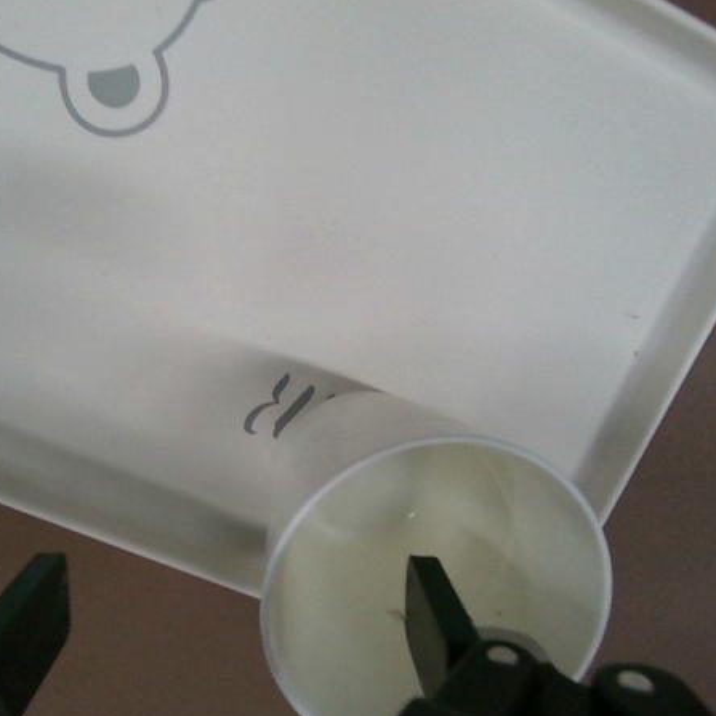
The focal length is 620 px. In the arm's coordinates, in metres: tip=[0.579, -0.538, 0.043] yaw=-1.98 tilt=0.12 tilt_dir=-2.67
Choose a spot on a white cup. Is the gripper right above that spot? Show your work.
White cup: pixel (386, 481)
Spot straight below the gripper: (232, 519)
Error right in the picture ≈ 0.053 m
Error up in the picture ≈ 0.011 m
Picture right, in the arm's axes = (cos(yaw), sin(yaw)) = (cos(-1.98), sin(-1.98)) = (-0.398, -0.917)
Picture up, in the arm's axes = (-sin(yaw), cos(yaw)) = (0.917, -0.398)
Move = error right × picture right + error up × picture up = 0.053 × (-0.398, -0.917) + 0.011 × (0.917, -0.398) = (-0.011, -0.053) m
New position = tip + move = (0.579, -0.538) + (-0.011, -0.053) = (0.568, -0.591) m
Distance to move = √((-0.011)² + (-0.053)²) = 0.054 m
Lined up (within 0.02 m)? 0.054 ≥ 0.02, so no
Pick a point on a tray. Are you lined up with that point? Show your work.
Tray: pixel (66, 268)
Spot straight below the gripper: (232, 519)
Error right in the picture ≈ -0.048 m
Error up in the picture ≈ 0.086 m
Picture right, in the arm's axes = (cos(yaw), sin(yaw)) = (cos(-1.98), sin(-1.98)) = (-0.398, -0.917)
Picture up, in the arm's axes = (-sin(yaw), cos(yaw)) = (0.917, -0.398)
Move = error right × picture right + error up × picture up = -0.048 × (-0.398, -0.917) + 0.086 × (0.917, -0.398) = (0.098, 0.010) m
New position = tip + move = (0.579, -0.538) + (0.098, 0.010) = (0.677, -0.528) m
Distance to move = √(0.098² + 0.010²) = 0.099 m
Lined up (within 0.02 m)? 0.099 ≥ 0.02, so no
